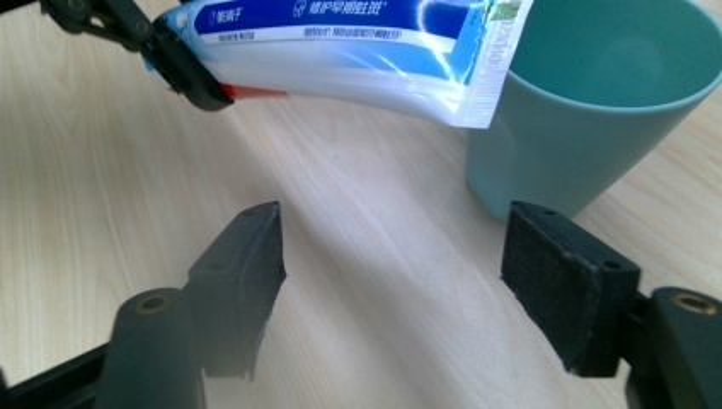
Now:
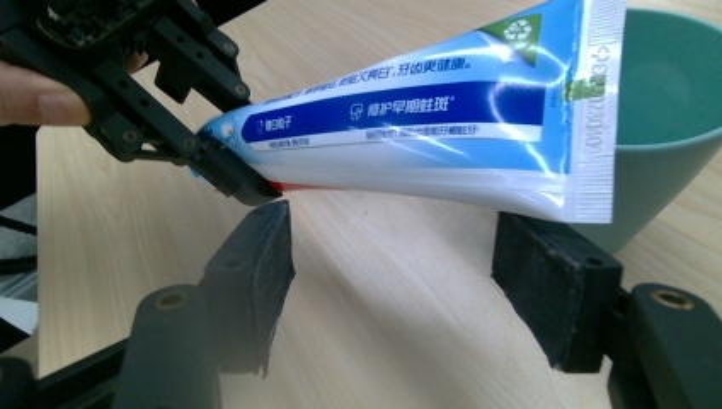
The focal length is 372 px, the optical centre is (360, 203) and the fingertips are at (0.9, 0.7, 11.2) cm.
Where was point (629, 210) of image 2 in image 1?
[583, 176]
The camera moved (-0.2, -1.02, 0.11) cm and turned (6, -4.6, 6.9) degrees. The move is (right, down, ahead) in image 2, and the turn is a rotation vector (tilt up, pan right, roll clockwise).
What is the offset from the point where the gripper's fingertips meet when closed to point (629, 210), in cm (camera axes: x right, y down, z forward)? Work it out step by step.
In image 1: (583, 176)
Lens distortion: small
Without the rotation = (583, 176) rotated by (-6, 4.6, -6.9) degrees = (621, 185)
Shift in y = 185 − 210 = -25 px
Pixels from centre = 185 − 203 = -18 px
Depth = (focal length × move down − pixels from centre × move ahead) ÷ shift = (372 × (-1.02) − (-18) × 0.11) ÷ (-25) = (-379.44 − (-1.98)) ÷ (-25) = -377.46 ÷ (-25) = 15.1 cm
Right of the camera ≈ 11.1 cm
Down from the camera ≈ 0.3 cm
Offset = (right, down, depth) − fingertips = (11.1, 0.3, 15.1) − (0.9, 0.7, 11.2) = (10.2, -0.4, 3.9) cm
Between the fingers? no
